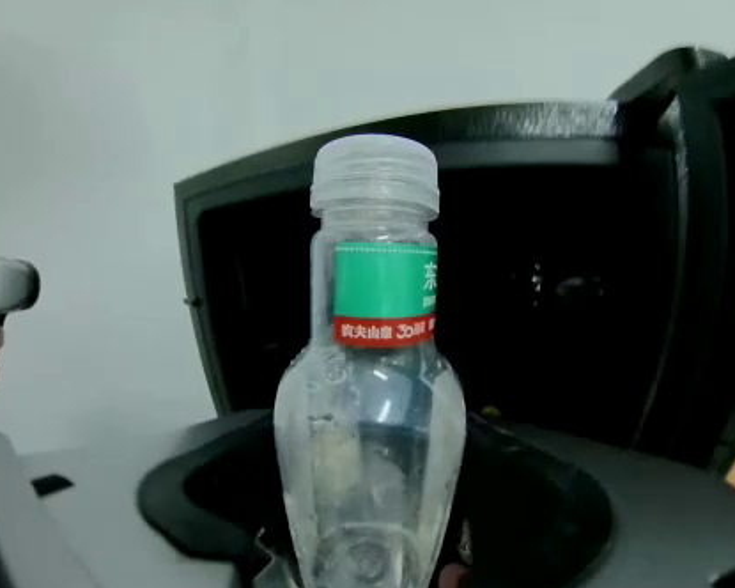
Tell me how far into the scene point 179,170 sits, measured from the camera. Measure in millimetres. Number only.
494
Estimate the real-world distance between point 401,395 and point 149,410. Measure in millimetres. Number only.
633
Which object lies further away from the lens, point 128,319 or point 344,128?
point 128,319
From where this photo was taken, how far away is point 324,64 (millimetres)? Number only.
453
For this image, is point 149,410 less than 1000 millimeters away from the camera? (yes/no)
Yes.
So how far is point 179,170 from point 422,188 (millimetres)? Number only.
652
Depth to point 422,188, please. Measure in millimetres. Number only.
72
